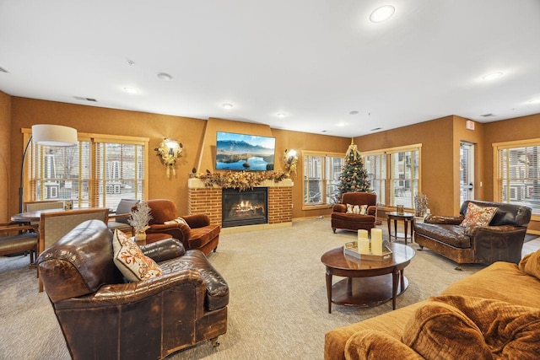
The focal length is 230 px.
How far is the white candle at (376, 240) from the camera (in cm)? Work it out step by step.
Edge pixels: (376, 228), (377, 255)
True size ≈ 28.2 cm
Apparent size = √((377 - 376)² + (255 - 228)²) = 27 px
Distance = focal length · true size / apparent size = 230 · 28.2 / 27 = 240.2 cm
